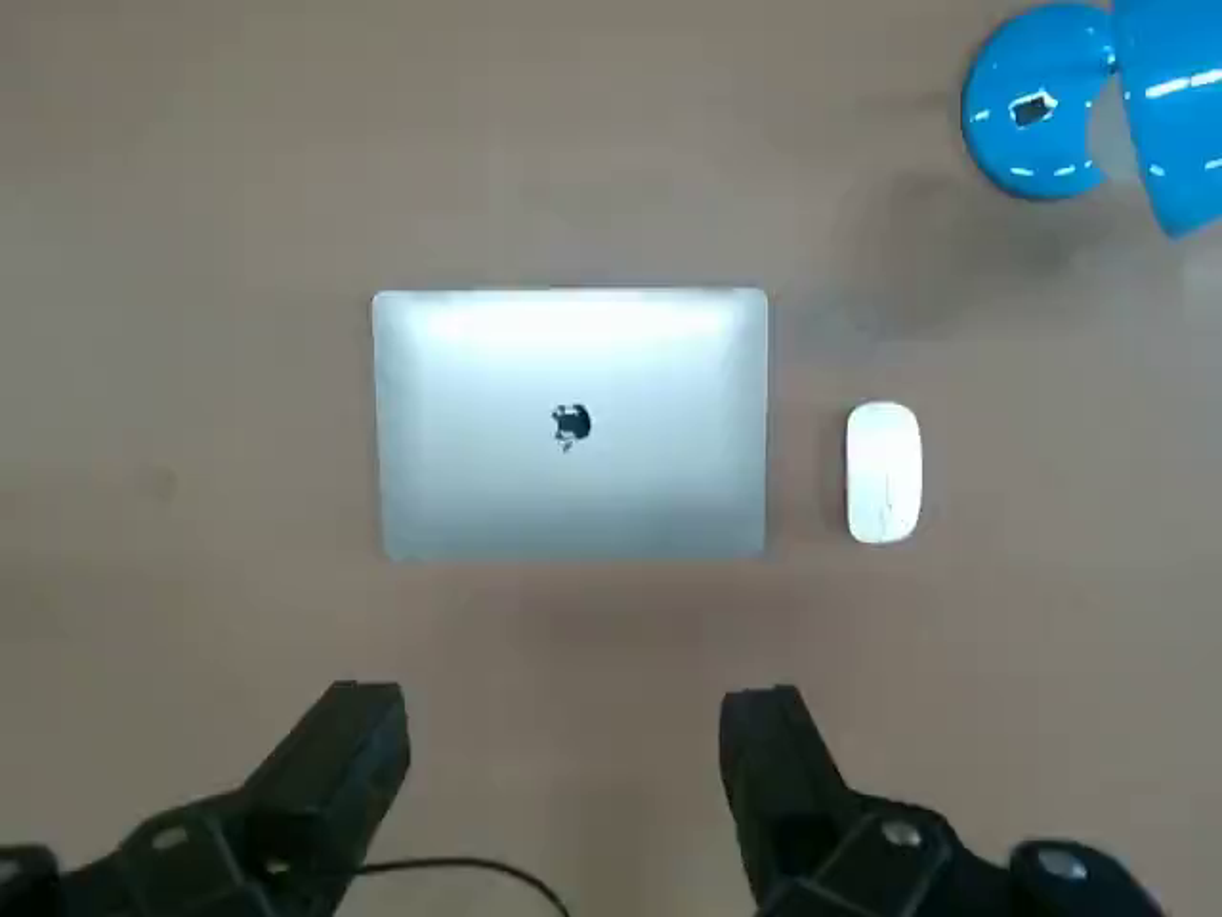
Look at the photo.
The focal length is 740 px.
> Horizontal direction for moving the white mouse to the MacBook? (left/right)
left
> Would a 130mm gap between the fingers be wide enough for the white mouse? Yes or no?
Yes.
